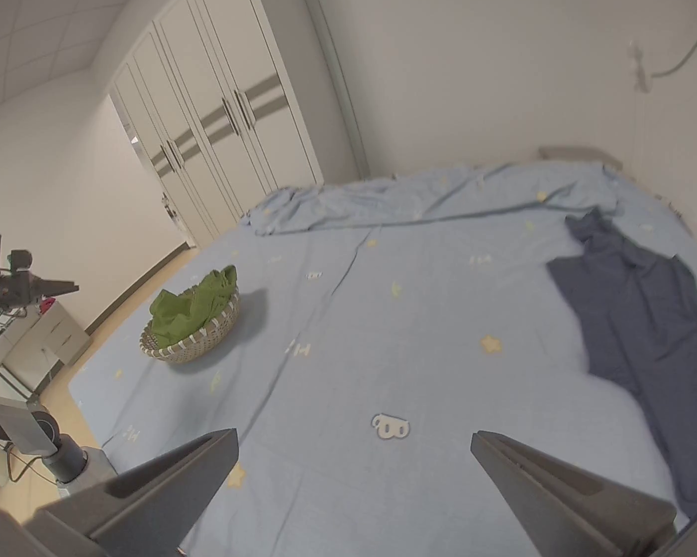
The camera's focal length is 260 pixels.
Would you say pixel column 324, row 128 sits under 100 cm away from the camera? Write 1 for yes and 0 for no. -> 0
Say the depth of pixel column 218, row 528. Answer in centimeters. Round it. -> 22 cm or so.
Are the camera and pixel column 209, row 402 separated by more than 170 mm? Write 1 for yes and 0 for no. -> 1
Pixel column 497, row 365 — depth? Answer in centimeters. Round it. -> Pixel column 497, row 365 sits about 32 cm away.
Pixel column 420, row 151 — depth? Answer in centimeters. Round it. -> Looks like 161 cm.
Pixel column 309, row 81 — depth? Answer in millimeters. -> Pixel column 309, row 81 sits about 1288 mm away.
